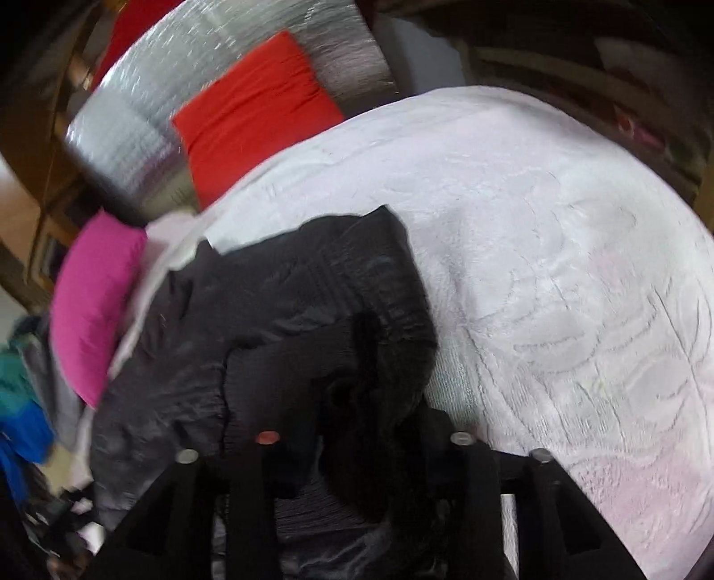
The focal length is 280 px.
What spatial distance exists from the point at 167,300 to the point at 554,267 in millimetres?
384

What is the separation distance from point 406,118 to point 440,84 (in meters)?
0.521

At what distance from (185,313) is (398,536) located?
0.879 ft

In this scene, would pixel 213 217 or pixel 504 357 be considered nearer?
pixel 504 357

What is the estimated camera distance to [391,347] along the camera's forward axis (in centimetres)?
12.4

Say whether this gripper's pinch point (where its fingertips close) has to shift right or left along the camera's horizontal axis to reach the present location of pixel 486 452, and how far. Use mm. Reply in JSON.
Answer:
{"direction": "right", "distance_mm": 37}

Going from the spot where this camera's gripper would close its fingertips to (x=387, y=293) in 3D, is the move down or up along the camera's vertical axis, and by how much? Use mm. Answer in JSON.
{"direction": "up", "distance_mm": 46}

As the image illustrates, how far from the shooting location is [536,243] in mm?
143

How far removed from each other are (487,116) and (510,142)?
8.0cm

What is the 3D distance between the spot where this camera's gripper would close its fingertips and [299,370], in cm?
3.4

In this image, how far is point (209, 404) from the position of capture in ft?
0.518

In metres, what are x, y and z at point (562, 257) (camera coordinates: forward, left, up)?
(0.131, -0.122, 0.034)

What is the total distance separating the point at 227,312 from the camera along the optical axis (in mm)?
203

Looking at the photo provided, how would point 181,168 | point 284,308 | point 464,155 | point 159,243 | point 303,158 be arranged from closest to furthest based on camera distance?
point 284,308, point 464,155, point 303,158, point 159,243, point 181,168

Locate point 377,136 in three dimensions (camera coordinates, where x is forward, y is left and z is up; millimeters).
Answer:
(305, -22, 232)

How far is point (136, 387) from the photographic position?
0.226m

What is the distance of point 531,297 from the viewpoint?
0.429 feet

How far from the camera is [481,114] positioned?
24.5 centimetres

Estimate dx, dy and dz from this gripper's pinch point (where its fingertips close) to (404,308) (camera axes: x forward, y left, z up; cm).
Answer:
(0.2, -2.0, 3.9)

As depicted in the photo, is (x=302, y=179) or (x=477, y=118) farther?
(x=302, y=179)

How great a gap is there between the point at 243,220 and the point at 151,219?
769 millimetres

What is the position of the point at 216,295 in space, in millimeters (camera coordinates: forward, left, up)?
(224, 130, 16)

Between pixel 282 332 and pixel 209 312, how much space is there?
0.100m

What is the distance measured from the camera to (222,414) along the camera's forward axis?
0.150 m

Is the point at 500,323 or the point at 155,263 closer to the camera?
the point at 500,323

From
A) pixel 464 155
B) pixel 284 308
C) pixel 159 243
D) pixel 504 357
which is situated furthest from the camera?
pixel 159 243

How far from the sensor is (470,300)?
0.147 metres
